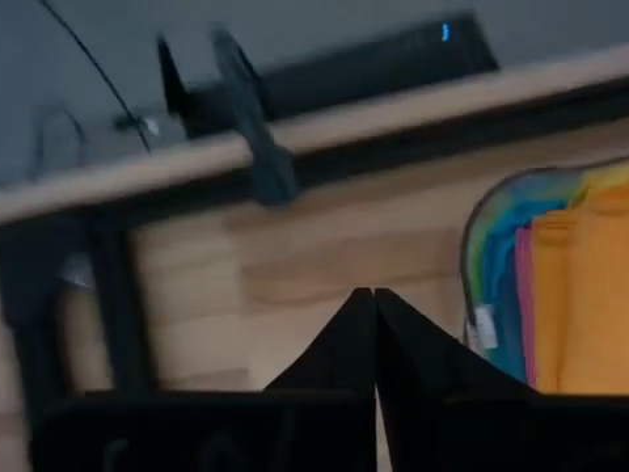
**Question:** Using depth, how far is pixel 193,349 from pixel 311,222 (centimeters)? Leave out the unit.
**Answer:** 9.7

**Question:** Could you estimate how far pixel 148,189 is from the camera (centimeters)? Leave out the unit.
**Answer:** 22.7

**Question:** what depth is pixel 459,253 at
Measure in centimeters. Leave out the unit.
**Answer:** 21.2

**Question:** What's the z-distance of pixel 135,291 from the camera (centimeters)? Leave out the unit.
**Answer:** 24.1

**Question:** depth from camera for pixel 311,222
Measure in centimeters. Leave out the unit.
**Answer:** 23.2

**Question:** In three-dimensional space, how far apart are pixel 148,189 and pixel 459,253 (centimeters)? Leave out the unit.
**Answer:** 16.4

